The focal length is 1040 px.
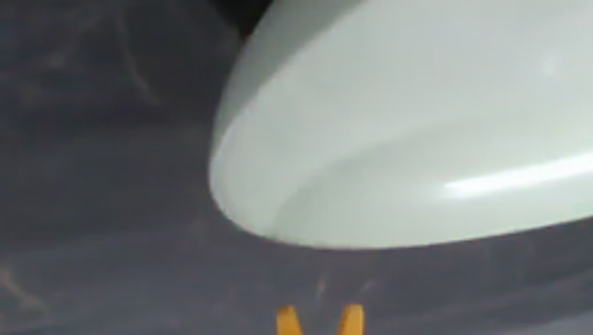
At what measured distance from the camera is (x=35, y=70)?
0.20 meters

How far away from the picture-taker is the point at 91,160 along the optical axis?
256 millimetres

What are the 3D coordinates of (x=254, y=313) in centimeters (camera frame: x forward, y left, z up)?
(48.8, 1.9, -6.8)

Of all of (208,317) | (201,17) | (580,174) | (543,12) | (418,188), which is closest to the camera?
(201,17)

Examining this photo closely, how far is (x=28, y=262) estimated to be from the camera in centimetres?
32.4

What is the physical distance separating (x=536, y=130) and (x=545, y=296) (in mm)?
385

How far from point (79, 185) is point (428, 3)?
4.50 inches

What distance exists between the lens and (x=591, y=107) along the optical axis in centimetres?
27.9

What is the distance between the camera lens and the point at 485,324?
718mm

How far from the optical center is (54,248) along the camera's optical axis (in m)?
0.32

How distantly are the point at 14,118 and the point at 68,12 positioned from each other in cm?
4.5

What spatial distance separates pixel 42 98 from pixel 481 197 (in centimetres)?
12.3

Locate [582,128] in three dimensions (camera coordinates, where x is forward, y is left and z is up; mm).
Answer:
(284, -79, 11)

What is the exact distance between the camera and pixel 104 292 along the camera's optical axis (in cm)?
38.3

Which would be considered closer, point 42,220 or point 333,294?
point 42,220

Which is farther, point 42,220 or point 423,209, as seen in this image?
point 42,220

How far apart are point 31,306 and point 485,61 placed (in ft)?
0.69

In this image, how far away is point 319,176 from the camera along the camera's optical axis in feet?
0.76

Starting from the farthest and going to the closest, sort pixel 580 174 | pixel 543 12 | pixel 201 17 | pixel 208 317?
pixel 208 317
pixel 580 174
pixel 543 12
pixel 201 17

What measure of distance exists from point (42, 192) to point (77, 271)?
0.08 meters

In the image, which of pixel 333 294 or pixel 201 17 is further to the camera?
pixel 333 294

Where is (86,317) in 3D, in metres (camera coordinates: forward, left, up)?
(0.413, 0.083, -0.059)

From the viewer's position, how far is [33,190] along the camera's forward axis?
26.5 centimetres
